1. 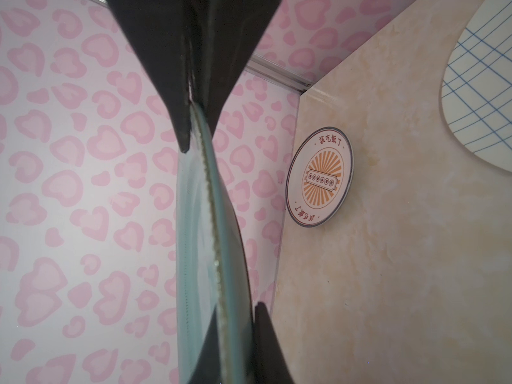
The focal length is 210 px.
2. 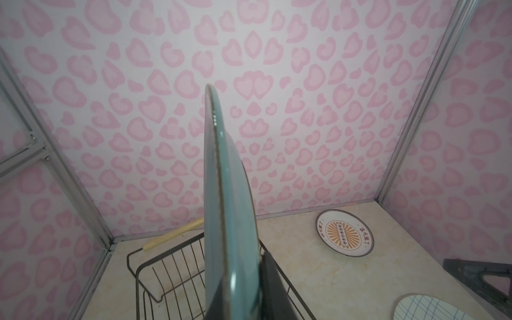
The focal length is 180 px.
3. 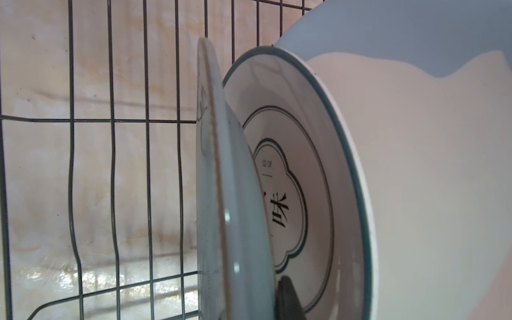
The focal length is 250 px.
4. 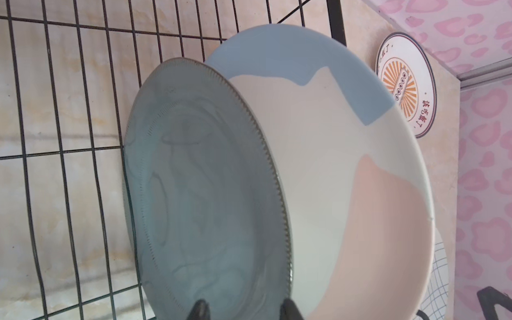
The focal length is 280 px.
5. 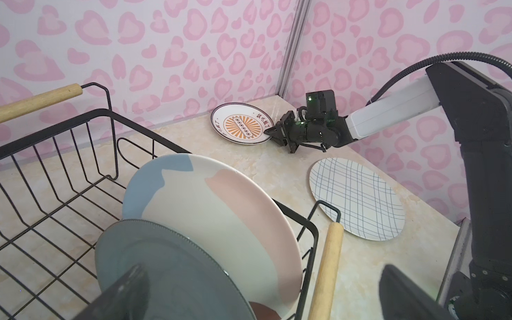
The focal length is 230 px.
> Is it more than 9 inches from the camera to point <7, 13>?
yes
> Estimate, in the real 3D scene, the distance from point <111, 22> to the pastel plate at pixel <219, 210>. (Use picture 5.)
roughly 18 inches
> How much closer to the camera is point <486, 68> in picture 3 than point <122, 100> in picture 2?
16 inches
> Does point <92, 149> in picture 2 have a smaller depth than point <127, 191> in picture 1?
no
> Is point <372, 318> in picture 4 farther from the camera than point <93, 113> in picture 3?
no
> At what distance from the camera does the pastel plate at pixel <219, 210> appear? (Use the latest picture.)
roughly 11 inches
